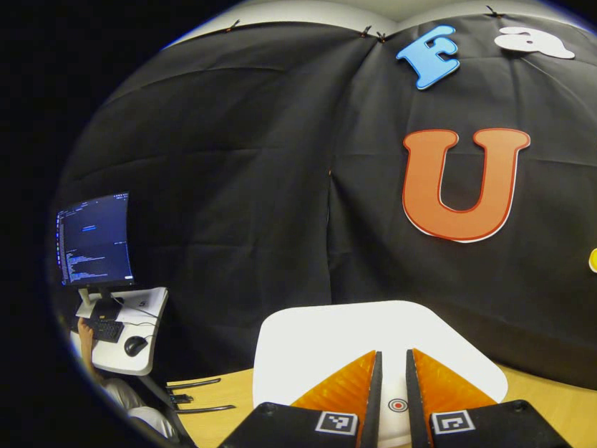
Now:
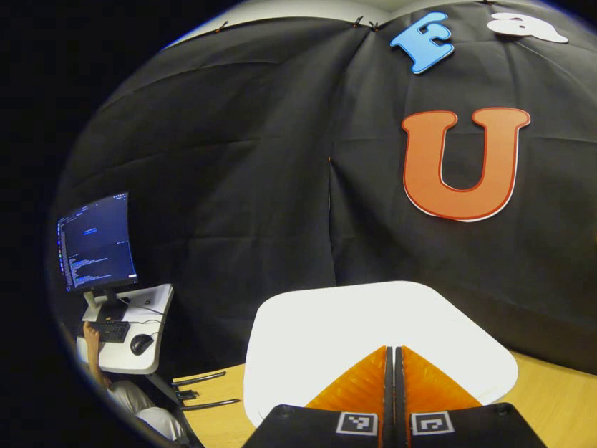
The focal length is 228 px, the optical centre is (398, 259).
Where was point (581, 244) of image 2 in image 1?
[573, 266]
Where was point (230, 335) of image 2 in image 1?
[225, 343]
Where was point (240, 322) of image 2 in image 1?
[234, 330]
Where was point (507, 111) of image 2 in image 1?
[507, 132]
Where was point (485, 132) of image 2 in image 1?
[485, 154]
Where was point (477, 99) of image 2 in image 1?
[479, 119]
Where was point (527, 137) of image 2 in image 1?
[525, 160]
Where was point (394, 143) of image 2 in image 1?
[395, 160]
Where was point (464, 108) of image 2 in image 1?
[465, 128]
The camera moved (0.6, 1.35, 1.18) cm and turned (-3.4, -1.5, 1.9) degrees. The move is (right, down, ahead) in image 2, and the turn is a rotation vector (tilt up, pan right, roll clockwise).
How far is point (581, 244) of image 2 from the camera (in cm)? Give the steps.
Same point in image 1: (573, 266)
Lens distortion: too large to triangulate
Depth ≈ 30.5 cm
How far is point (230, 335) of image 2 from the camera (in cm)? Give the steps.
Same point in image 1: (225, 343)
Lens distortion: too large to triangulate
Depth ≈ 66.1 cm
